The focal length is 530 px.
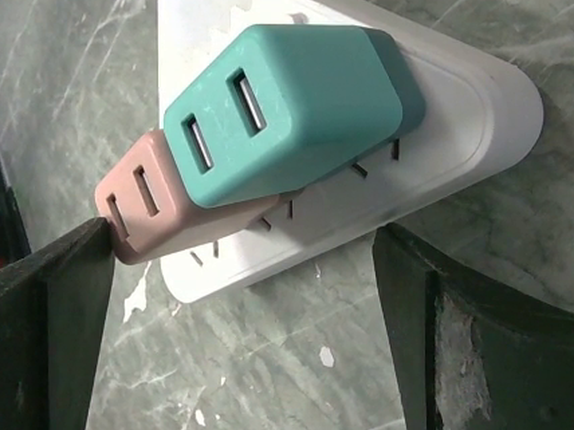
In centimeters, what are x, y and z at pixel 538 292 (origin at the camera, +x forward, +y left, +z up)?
(13.8, -6.4, -2.0)

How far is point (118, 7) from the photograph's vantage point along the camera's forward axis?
1.061 ft

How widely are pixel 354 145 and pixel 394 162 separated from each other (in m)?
0.03

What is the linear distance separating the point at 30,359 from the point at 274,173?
0.06 meters

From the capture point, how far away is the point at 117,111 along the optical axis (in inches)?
12.79

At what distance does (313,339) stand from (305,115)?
0.411 ft

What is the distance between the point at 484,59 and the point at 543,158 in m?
0.03

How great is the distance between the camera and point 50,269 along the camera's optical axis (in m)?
0.11

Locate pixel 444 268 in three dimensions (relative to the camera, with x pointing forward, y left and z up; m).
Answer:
(0.107, -0.031, -0.011)

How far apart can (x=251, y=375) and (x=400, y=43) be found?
15.8 centimetres

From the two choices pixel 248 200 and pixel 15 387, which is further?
pixel 248 200

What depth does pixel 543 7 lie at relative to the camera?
0.13 meters

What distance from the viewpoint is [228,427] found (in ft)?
0.79

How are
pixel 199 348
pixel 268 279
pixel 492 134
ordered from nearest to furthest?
pixel 492 134, pixel 268 279, pixel 199 348

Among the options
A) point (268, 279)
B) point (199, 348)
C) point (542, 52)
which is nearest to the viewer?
point (542, 52)

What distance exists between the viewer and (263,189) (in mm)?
114

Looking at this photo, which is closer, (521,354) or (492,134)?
(521,354)

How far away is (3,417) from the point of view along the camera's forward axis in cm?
8.5

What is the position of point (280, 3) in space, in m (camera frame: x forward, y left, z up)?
(0.146, 0.002, 0.061)

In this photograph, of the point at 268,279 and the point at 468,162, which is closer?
the point at 468,162

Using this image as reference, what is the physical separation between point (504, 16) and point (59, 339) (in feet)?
0.45

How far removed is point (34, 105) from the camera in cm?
45.5

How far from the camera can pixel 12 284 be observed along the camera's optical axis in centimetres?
9.7
